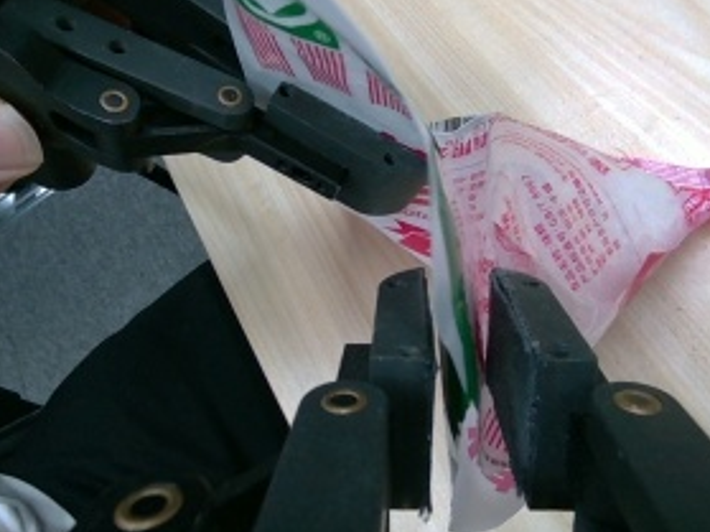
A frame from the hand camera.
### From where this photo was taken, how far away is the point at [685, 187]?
19.5 centimetres.

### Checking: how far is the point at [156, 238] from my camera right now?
116.0 centimetres.

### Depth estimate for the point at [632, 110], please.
22.5 centimetres.

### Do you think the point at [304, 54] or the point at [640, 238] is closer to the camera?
The point at [304, 54].

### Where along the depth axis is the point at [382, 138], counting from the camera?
12.7 centimetres.

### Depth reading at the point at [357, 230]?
25.6 centimetres.

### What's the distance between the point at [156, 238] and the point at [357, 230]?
98.9 centimetres.

